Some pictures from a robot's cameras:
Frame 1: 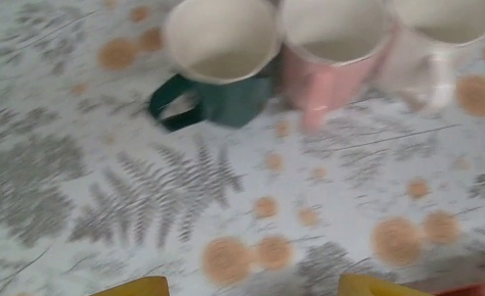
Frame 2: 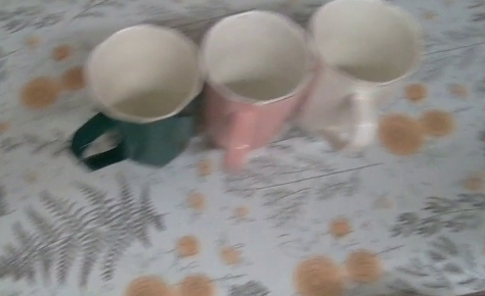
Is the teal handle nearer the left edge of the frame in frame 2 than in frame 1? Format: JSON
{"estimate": "yes"}

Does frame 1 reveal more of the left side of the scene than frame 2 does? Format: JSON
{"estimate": "yes"}

